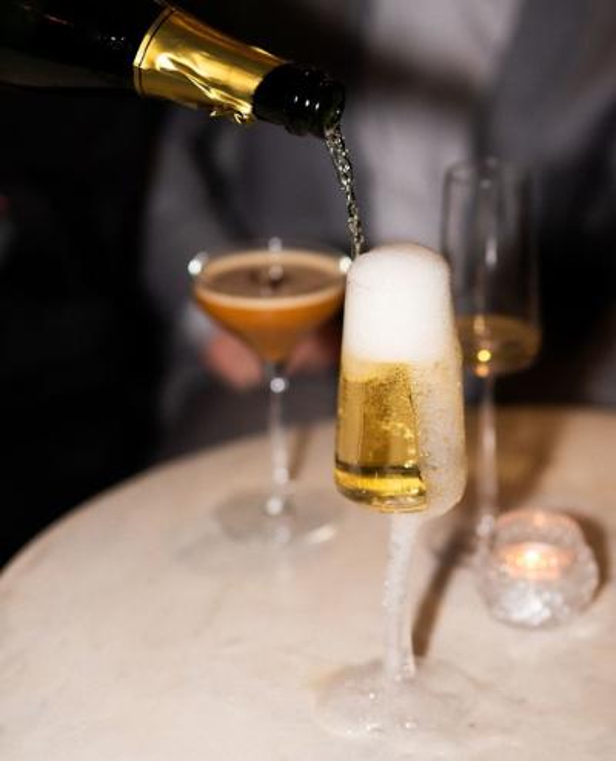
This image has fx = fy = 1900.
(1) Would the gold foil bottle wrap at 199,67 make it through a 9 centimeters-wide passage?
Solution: yes
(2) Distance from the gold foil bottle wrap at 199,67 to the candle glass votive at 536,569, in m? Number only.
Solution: 0.331
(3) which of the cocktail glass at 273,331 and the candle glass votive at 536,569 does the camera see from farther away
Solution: cocktail glass
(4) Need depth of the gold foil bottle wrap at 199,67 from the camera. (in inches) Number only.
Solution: 36.0
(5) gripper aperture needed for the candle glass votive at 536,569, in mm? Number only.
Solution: 64
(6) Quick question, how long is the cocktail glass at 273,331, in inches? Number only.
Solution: 7.5
